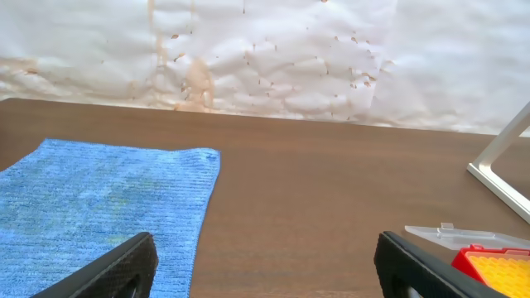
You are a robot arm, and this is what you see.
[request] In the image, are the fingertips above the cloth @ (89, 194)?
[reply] No.
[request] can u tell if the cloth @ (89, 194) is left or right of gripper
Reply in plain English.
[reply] From the hand's current position, the cloth is to the left.
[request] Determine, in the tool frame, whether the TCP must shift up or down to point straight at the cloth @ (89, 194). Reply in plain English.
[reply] In gripper coordinates, the vertical direction toward the cloth @ (89, 194) is down.
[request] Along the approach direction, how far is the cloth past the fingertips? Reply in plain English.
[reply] Along where the gripper points, the separation between its tips and the cloth is 200 millimeters.
